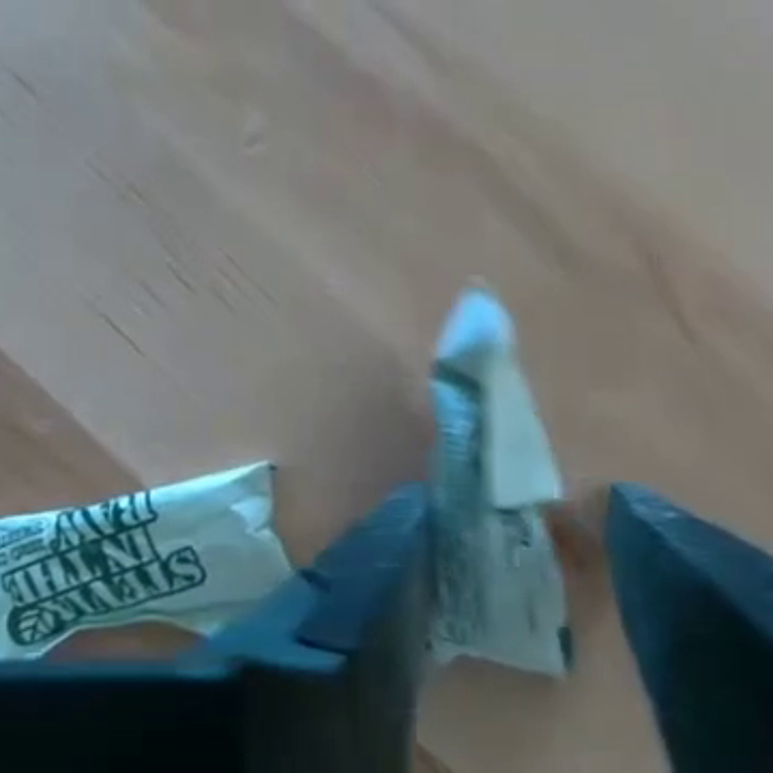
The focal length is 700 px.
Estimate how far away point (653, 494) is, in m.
0.101
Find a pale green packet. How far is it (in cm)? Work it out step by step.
Position in the image: (497, 475)
Opposite edges: (431, 481), (560, 482)
Size in pixels = sqrt((560 - 431)^2 + (482 - 481)^2) = 129 px
Actual size ≈ 1.7 cm
Depth = focal length * actual size / size in pixels = 700 * 1.7 / 129 = 9.2 cm
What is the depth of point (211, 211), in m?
0.103
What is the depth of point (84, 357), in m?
0.105
